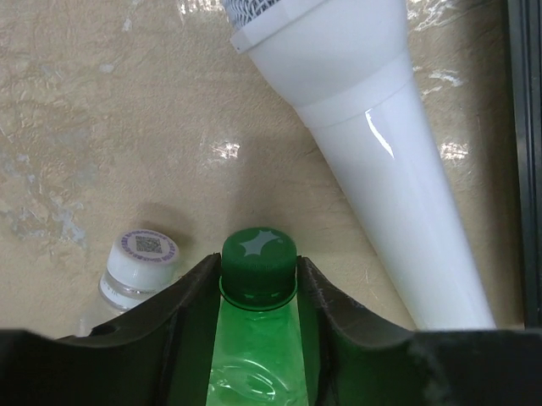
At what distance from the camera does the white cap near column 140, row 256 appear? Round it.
0.14 m
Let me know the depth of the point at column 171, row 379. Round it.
0.08 m
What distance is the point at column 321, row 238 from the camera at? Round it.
0.16 m
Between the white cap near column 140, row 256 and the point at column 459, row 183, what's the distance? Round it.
0.14 m
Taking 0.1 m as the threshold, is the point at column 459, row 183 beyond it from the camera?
yep
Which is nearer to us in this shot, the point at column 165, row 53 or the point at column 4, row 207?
the point at column 165, row 53
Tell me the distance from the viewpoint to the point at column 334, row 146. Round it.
0.10 m
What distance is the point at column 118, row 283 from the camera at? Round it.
0.14 m
